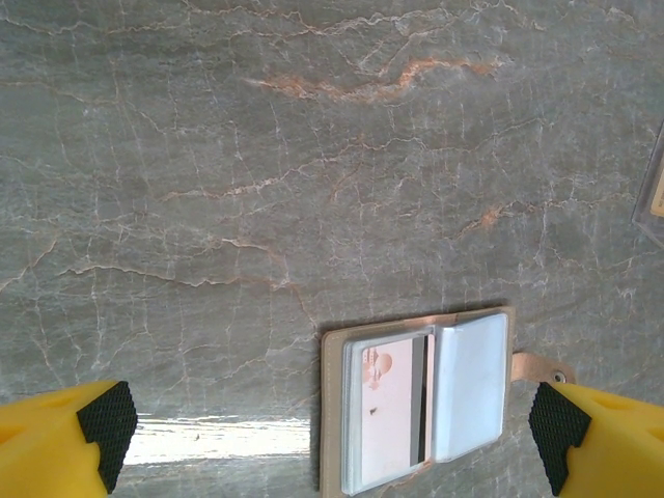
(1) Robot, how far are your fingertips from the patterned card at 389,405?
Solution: Approx. 166mm.
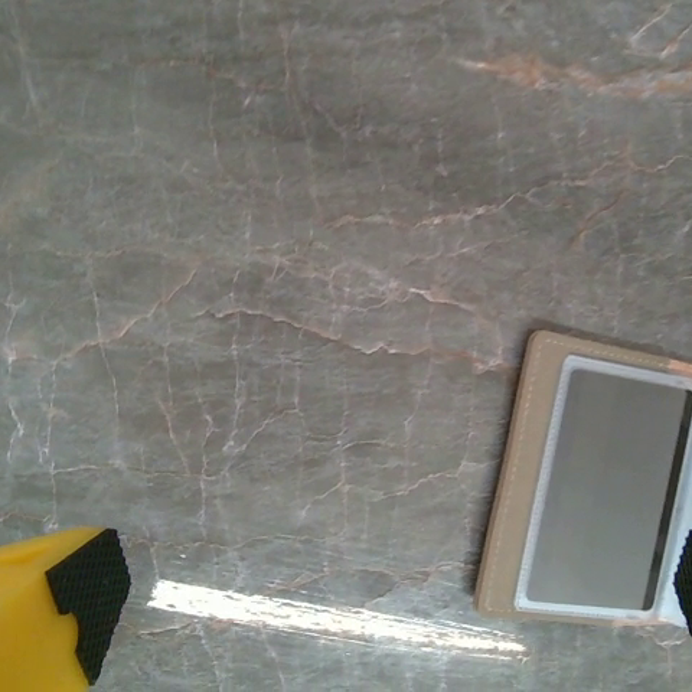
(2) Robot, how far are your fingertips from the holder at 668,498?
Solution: Approx. 165mm.
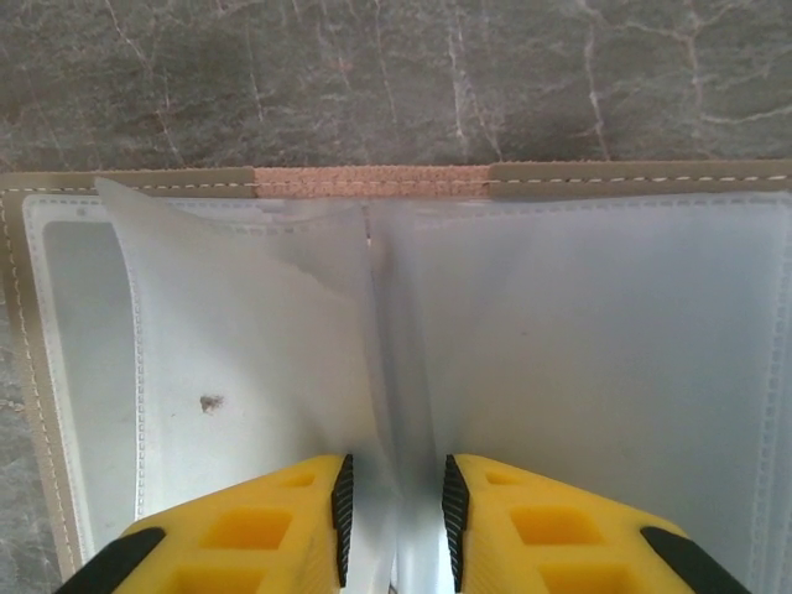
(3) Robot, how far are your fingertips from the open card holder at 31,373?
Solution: Approx. 96mm.
